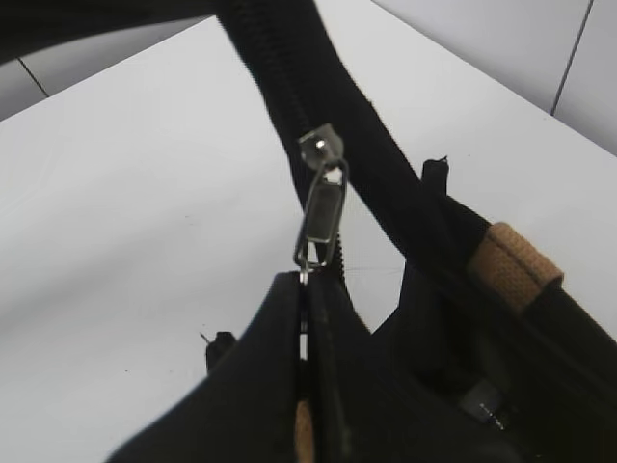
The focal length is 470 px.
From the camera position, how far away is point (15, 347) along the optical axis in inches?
14.60

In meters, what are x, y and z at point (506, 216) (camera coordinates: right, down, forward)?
(0.145, 0.002, 0.352)

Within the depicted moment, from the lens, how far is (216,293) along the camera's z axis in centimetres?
36.7

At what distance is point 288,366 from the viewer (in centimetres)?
7.8

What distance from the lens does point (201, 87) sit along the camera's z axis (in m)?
0.504

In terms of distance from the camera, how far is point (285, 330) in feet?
0.293

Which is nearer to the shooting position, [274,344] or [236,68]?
[274,344]

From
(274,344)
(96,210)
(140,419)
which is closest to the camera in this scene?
(274,344)

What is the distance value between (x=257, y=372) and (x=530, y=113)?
0.386 m

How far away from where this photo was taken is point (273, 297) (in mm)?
102

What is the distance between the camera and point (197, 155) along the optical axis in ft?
1.479

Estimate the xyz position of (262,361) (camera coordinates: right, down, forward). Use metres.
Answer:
(-0.008, 0.025, 0.079)

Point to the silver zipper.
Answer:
(322, 206)

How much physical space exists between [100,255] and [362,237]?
22.2 centimetres

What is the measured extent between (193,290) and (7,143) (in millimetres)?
301

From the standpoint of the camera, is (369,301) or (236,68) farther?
(236,68)

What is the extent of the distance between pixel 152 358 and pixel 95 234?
13.4 cm

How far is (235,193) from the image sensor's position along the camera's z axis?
41.8 cm
